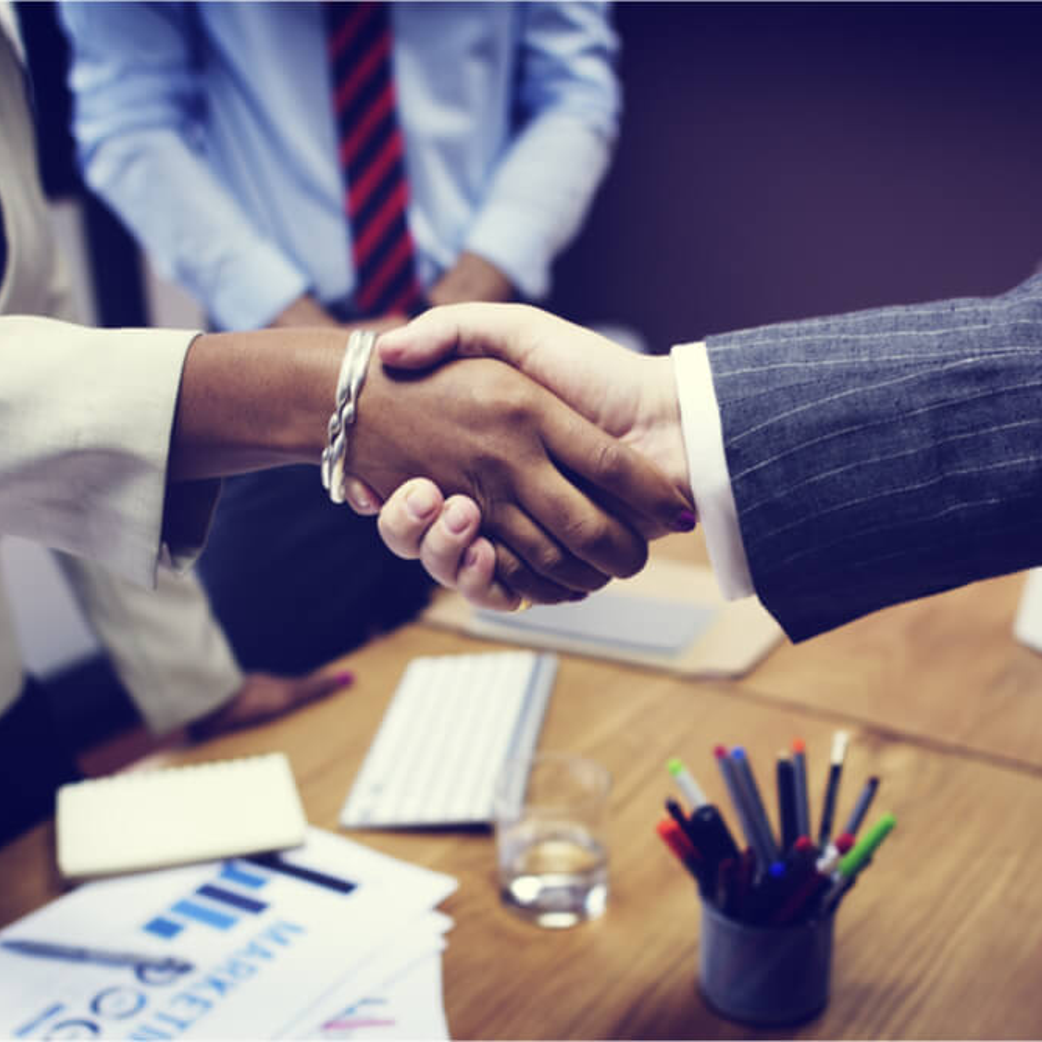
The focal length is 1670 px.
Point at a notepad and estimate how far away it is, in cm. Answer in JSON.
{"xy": [178, 815], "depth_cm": 81.9}
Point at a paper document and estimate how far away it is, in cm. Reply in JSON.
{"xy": [193, 955], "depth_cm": 73.9}
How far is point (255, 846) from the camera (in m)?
0.800
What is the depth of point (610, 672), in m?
0.992
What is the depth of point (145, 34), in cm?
121.4
